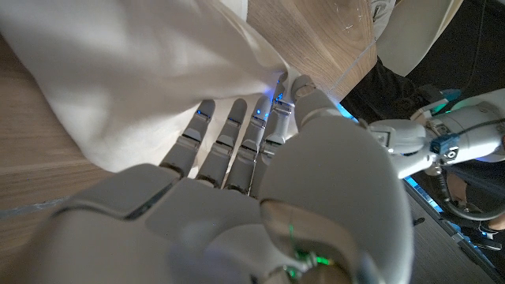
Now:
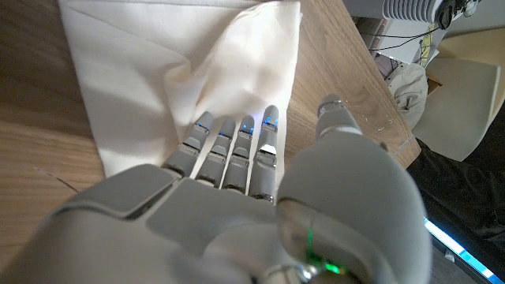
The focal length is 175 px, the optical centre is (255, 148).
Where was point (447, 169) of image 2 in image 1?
[390, 83]
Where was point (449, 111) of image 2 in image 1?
[407, 25]
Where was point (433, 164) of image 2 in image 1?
[381, 78]
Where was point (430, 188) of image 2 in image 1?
[374, 101]
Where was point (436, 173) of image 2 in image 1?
[382, 87]
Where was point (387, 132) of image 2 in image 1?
[353, 32]
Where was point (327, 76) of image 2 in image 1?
out of view
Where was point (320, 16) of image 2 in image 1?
out of view
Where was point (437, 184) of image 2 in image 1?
[380, 97]
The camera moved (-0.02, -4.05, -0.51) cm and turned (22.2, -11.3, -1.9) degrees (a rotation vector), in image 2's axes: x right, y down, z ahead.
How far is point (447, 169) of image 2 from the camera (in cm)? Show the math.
In image 1: (390, 83)
Lens distortion: small, but non-square pixels can throw off triangulation
Estimated depth ≈ 95.5 cm
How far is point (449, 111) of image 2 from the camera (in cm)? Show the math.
In image 1: (407, 25)
Lens distortion: small, but non-square pixels can throw off triangulation
Estimated depth ≈ 112.0 cm
